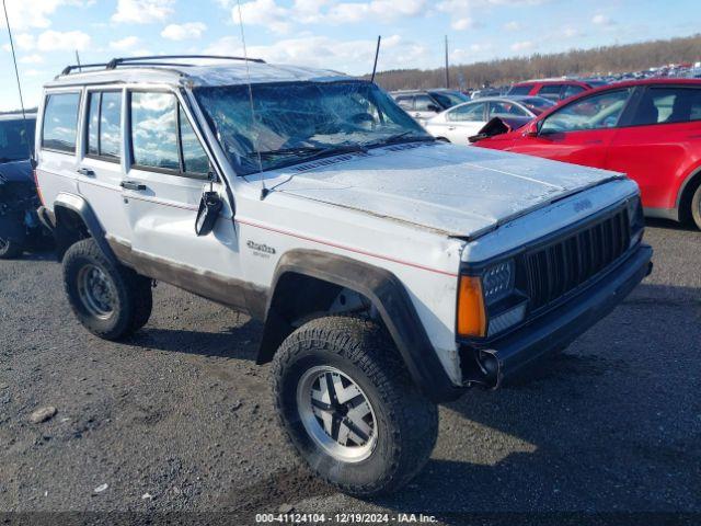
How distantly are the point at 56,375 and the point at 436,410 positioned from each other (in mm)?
3020

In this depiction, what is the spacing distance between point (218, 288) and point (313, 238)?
956 millimetres

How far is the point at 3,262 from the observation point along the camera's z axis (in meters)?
7.83

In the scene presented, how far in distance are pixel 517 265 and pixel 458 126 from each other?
991cm

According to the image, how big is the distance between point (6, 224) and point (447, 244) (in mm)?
6921

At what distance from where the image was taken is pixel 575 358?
4141 mm

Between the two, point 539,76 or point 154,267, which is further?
point 539,76

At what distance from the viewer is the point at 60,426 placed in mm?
3748

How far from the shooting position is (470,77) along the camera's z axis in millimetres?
67750

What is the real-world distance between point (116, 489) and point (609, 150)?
5.88 metres

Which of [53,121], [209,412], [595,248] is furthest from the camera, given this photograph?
[53,121]

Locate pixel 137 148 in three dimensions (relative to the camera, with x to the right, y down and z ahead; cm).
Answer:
(-141, -76, 408)

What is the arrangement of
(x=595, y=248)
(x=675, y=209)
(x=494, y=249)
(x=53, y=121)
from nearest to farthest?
(x=494, y=249), (x=595, y=248), (x=53, y=121), (x=675, y=209)

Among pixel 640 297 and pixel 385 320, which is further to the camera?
pixel 640 297

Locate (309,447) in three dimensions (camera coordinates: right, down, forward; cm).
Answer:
(-21, 92, 309)

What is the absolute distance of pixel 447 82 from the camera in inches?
1672

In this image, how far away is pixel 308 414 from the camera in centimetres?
310

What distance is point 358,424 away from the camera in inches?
115

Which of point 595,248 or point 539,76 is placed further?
point 539,76

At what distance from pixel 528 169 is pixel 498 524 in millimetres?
1872

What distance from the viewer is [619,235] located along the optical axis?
3.38m

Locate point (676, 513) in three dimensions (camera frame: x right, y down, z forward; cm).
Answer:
(141, 108, 267)

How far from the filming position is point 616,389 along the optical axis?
3725 millimetres
